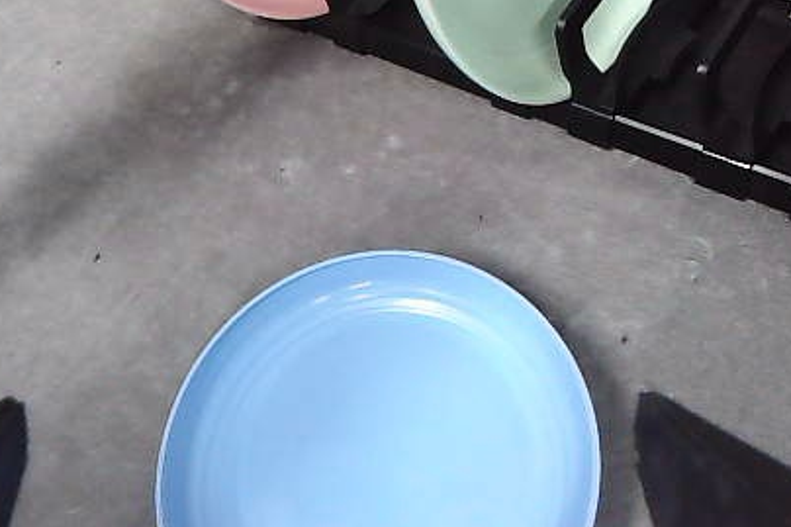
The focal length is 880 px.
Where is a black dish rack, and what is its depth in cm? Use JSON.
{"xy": [766, 128], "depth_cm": 41.3}
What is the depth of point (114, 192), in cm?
54.6
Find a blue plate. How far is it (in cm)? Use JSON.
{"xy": [378, 488], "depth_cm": 39.3}
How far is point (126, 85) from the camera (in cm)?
59.6
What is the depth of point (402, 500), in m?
0.387
